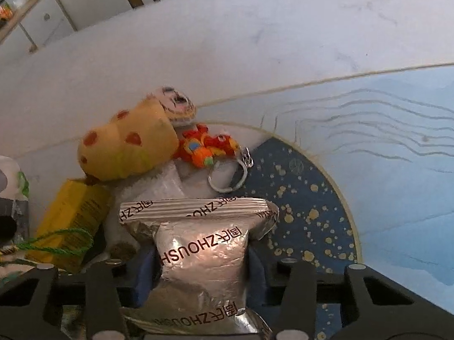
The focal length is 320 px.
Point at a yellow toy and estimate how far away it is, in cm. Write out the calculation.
Location: (140, 139)
Edges: (81, 168), (170, 122)
Size in the image = √((170 - 81)² + (168 - 122)²) = 100 px
True size ≈ 7.3 cm
Depth = focal length · true size / size in the image = 320 · 7.3 / 100 = 23.4 cm
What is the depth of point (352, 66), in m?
0.262
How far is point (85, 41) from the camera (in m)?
0.489
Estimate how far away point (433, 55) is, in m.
0.240
